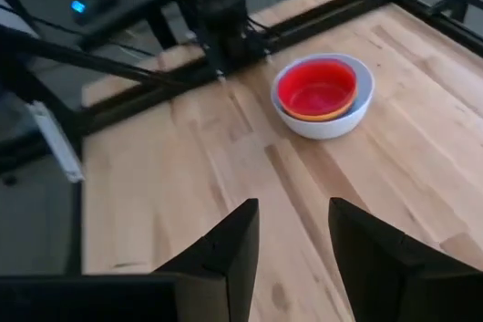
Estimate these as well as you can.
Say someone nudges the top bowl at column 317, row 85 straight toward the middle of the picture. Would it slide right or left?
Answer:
left
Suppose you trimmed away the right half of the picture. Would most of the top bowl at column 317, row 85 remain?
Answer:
no
